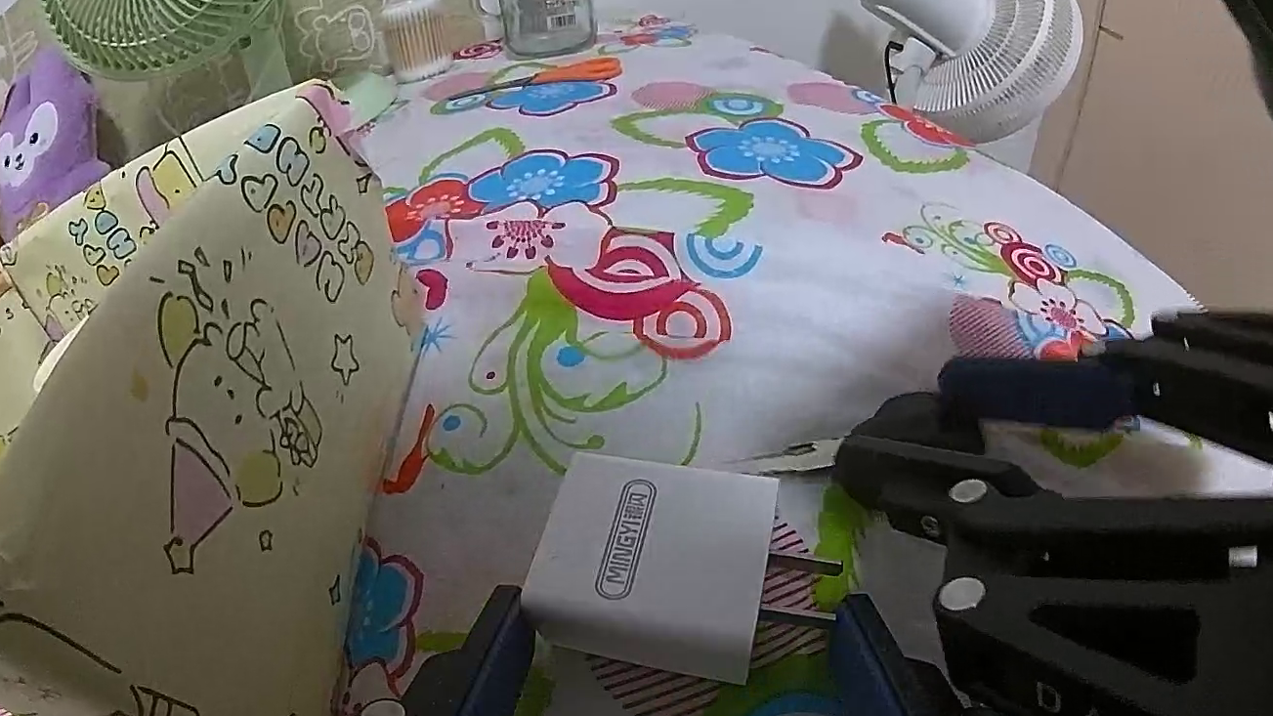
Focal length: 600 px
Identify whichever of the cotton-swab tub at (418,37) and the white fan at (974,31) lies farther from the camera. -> The white fan is the farther one.
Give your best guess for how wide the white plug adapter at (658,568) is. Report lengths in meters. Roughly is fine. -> 0.04 meters
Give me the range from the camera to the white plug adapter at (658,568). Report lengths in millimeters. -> I'd estimate 111 millimeters.
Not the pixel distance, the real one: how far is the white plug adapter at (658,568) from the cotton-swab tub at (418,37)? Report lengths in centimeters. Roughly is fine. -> I'd say 50 centimeters.
